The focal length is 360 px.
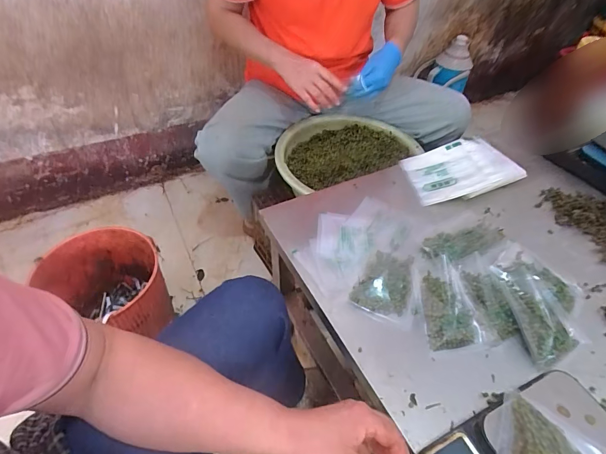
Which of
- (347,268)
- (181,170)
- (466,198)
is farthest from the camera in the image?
(181,170)

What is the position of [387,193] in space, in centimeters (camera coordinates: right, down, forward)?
(16.9, -6.7, 72.0)

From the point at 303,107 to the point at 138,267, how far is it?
2.169 ft

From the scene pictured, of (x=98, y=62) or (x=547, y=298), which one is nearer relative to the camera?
(x=547, y=298)

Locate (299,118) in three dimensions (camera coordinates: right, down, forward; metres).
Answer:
(-0.010, -0.322, 1.070)

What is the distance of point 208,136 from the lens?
82.5 cm

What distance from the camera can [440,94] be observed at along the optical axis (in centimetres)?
97.7

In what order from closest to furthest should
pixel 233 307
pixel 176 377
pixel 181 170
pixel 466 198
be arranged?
1. pixel 176 377
2. pixel 233 307
3. pixel 466 198
4. pixel 181 170

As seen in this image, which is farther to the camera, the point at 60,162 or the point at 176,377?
the point at 60,162

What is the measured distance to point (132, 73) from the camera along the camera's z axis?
1.17 m

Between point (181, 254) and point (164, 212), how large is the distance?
9.69 inches

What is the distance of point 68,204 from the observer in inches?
54.53

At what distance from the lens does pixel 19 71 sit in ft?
3.40

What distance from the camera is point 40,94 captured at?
1.10 metres

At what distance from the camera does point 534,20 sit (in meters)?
1.97

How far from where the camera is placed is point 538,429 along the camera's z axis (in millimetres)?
357

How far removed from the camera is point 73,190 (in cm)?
138.1

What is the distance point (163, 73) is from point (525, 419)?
4.300 ft

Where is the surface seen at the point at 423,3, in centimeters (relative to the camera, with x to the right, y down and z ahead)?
(54.2, -100.8, 162.6)

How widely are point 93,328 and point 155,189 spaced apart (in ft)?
3.75

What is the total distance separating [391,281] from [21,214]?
4.495ft

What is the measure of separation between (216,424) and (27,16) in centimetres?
115.9
